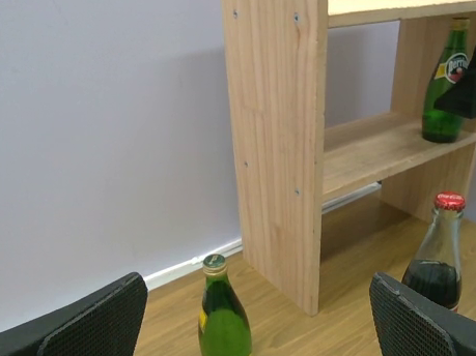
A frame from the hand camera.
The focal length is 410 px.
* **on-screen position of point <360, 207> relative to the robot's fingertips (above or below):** Above.
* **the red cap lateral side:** Right.
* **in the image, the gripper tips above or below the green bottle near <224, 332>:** Above.
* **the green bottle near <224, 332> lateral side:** Left.
